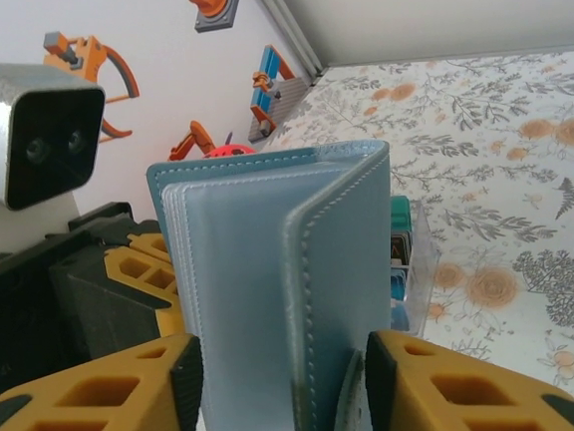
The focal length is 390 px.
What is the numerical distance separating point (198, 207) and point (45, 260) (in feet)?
0.254

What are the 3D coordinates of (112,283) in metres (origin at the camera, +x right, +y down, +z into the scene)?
(-0.059, 0.023, 0.132)

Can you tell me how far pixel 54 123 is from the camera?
0.440 ft

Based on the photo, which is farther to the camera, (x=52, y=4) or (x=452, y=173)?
(x=52, y=4)

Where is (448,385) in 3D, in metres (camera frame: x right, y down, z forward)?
(0.029, 0.031, 0.072)

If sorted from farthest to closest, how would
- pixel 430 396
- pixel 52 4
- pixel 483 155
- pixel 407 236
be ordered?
pixel 52 4 → pixel 483 155 → pixel 407 236 → pixel 430 396

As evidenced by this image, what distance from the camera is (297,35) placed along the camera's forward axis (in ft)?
2.689

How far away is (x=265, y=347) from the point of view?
11.4 cm

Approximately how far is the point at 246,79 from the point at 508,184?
1.814 ft

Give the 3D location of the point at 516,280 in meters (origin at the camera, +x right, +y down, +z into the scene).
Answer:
(0.202, 0.057, 0.347)

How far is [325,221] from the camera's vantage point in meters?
0.077

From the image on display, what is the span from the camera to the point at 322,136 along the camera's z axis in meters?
0.662

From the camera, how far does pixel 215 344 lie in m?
0.114

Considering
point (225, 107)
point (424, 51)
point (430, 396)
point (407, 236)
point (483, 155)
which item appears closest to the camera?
point (430, 396)

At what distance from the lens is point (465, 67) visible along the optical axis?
0.562 m

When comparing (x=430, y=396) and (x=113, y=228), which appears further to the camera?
(x=113, y=228)

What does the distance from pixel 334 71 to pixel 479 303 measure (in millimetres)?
569

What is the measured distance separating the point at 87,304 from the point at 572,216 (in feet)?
1.293

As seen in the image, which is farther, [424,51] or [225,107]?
[225,107]

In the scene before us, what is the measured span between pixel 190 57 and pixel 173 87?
65mm

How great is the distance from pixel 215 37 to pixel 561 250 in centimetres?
65.4

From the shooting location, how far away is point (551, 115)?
0.432m

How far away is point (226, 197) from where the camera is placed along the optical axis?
0.102 meters
